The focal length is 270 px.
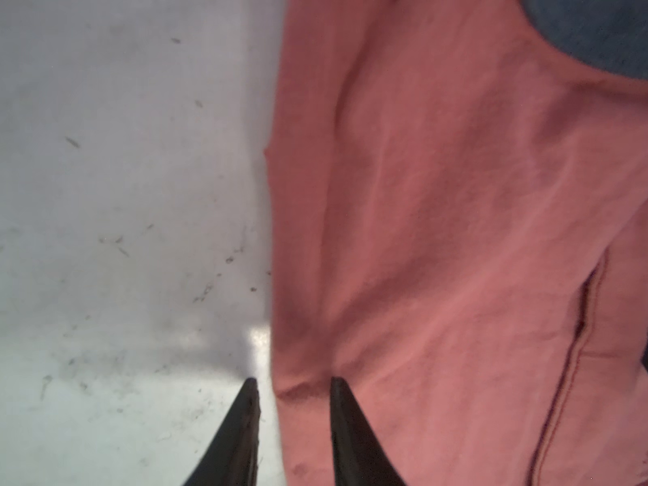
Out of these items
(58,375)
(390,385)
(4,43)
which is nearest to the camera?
(4,43)

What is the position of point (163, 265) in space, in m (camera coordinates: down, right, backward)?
(0.006, -0.048, -0.077)

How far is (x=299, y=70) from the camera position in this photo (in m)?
0.071

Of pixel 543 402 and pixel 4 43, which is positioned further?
pixel 543 402

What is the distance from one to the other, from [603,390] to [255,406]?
0.171 m

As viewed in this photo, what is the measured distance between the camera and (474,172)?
9.3 cm

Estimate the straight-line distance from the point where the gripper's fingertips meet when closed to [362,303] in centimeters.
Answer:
3.7

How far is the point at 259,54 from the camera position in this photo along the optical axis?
68 mm

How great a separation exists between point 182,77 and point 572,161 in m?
0.126

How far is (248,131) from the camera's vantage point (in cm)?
7.2

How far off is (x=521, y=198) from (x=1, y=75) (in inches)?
5.79

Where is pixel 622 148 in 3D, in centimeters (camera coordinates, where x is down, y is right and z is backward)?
(-3.1, 10.2, -10.3)

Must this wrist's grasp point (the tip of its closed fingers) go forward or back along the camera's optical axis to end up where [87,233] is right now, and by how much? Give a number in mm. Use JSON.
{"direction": "back", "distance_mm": 26}

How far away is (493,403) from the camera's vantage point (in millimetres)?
133

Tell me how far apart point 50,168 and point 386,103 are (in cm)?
9.0

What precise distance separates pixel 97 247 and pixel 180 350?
0.039 meters

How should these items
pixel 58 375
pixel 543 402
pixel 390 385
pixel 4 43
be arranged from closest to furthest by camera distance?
pixel 4 43 → pixel 58 375 → pixel 390 385 → pixel 543 402

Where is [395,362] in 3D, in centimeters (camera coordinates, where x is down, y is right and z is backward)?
(4.3, 2.7, -10.8)

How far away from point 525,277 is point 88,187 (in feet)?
0.495

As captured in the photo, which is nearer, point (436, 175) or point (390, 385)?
point (436, 175)

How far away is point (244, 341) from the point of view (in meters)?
0.092

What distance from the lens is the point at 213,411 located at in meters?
0.098

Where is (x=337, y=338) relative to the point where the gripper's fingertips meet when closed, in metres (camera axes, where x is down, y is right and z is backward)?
(-0.017, 0.013, -0.004)

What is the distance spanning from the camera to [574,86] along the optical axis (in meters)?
0.094

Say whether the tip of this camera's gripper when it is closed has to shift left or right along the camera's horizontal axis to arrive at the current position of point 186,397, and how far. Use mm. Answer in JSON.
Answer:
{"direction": "left", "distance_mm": 40}

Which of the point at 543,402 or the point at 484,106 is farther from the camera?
the point at 543,402

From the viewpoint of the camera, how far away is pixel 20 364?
0.075m
